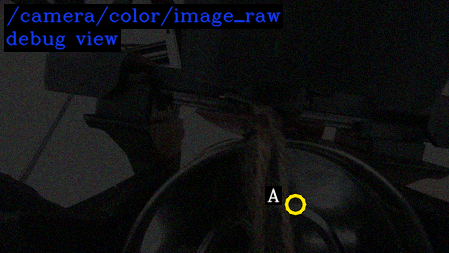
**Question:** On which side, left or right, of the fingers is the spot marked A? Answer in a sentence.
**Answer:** With the gripper as reference, the spot marked A sits to the right.

